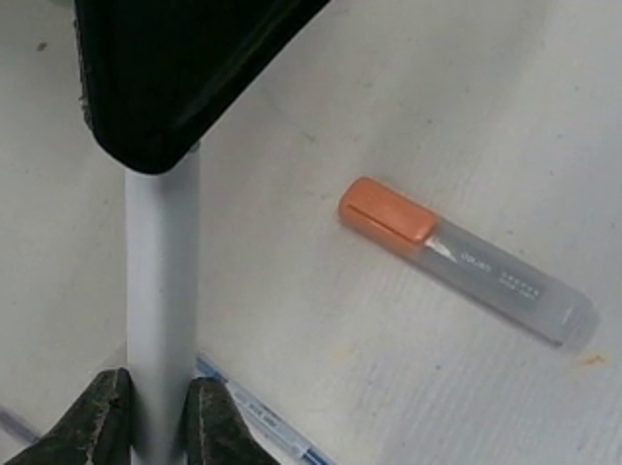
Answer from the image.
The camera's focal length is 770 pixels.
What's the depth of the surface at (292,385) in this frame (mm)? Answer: It's 354 mm away.
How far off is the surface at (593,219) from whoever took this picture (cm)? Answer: The depth is 36.6 cm.
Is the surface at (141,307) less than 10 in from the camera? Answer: yes
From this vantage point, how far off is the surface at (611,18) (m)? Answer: Roughly 0.406 m from the viewpoint.
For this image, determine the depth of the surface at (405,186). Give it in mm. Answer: It's 385 mm away.
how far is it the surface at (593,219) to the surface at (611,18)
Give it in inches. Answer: I'd say 4.2 in.
